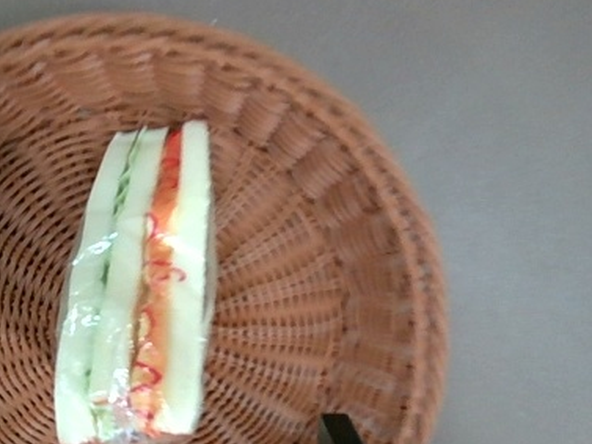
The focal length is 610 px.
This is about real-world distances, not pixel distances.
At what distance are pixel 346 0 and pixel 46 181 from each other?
0.176 meters

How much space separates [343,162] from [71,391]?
0.154 m

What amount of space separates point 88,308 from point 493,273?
0.218m

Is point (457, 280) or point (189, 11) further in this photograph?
point (457, 280)

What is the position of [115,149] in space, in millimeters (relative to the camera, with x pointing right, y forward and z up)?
(-84, 276, 34)

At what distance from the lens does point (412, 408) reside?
290mm

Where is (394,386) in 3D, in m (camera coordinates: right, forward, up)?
(0.047, 0.298, -0.079)

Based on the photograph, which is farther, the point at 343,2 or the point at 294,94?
the point at 343,2

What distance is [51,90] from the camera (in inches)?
10.38

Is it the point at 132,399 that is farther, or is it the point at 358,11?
the point at 358,11

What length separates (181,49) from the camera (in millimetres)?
249

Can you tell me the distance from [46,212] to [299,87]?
14.0 cm

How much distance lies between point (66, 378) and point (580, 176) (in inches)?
10.97

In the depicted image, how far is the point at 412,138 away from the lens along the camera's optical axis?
32.7 cm

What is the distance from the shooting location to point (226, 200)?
30.5 centimetres

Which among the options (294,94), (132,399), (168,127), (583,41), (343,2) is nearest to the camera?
(132,399)

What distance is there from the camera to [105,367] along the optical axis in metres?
0.229

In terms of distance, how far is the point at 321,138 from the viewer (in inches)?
11.05

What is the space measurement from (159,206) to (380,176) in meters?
0.098

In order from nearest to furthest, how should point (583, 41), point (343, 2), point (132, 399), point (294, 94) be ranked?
point (132, 399)
point (294, 94)
point (343, 2)
point (583, 41)

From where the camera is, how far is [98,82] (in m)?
0.266

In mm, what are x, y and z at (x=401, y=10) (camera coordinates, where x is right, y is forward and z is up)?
(52, 318, 107)

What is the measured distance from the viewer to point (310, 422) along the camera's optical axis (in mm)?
325
